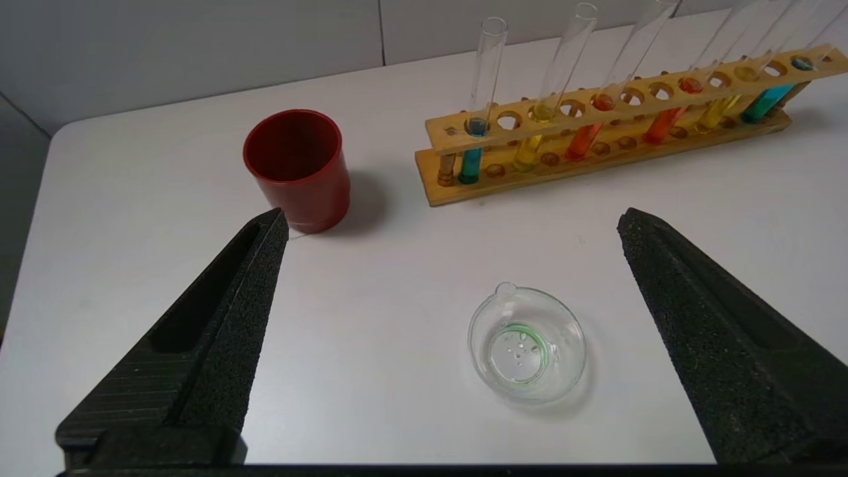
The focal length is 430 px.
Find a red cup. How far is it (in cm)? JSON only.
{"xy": [293, 143], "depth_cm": 40.1}
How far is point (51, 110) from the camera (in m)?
0.481
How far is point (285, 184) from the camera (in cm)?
33.7
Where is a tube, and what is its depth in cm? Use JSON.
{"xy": [552, 93], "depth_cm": 34.5}
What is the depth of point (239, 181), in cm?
45.3
